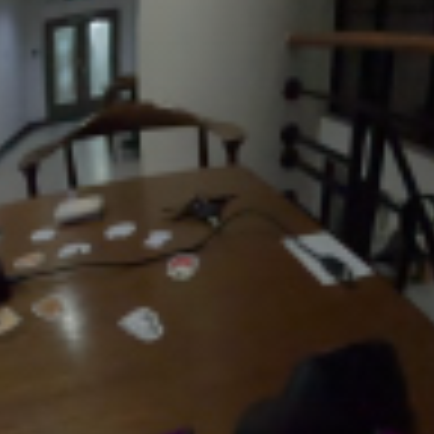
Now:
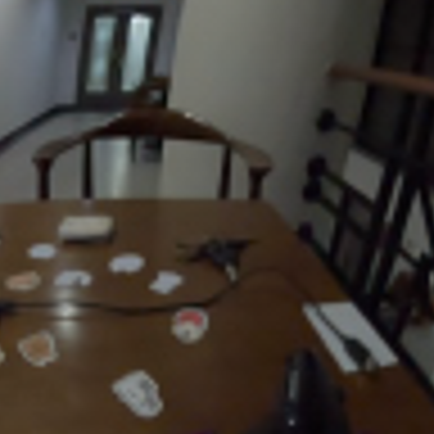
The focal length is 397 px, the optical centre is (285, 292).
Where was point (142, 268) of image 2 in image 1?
[134, 232]
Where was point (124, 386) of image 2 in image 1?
[129, 320]
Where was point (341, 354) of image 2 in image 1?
[318, 271]
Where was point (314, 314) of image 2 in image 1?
[292, 243]
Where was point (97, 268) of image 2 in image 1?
[94, 238]
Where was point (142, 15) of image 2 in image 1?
[100, 20]
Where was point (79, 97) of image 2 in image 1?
[50, 110]
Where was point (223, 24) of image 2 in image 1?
[180, 14]
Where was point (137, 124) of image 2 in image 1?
[112, 120]
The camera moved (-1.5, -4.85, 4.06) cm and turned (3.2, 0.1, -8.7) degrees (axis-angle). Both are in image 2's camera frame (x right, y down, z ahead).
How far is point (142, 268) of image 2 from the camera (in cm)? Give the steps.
In image 1: (134, 232)
Lens distortion: too large to triangulate
Estimated depth ≈ 41.8 cm
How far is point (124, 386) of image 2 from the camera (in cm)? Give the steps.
In image 1: (129, 320)
Lens distortion: too large to triangulate
Estimated depth ≈ 27.2 cm
